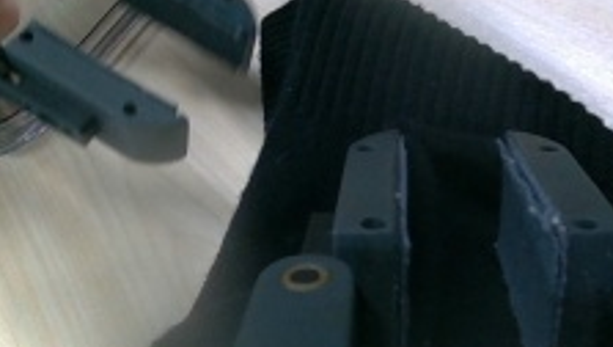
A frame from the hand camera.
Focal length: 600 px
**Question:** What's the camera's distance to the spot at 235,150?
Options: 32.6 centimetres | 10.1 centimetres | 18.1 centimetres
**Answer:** 18.1 centimetres

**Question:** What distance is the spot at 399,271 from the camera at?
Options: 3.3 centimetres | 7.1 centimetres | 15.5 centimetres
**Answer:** 7.1 centimetres

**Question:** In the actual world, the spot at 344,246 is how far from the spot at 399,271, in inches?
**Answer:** 0.3 inches.

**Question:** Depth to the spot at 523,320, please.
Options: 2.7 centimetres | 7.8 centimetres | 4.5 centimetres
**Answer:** 7.8 centimetres

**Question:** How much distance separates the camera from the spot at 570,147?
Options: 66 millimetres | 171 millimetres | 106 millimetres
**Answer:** 106 millimetres

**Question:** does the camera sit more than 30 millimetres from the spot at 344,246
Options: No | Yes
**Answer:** Yes

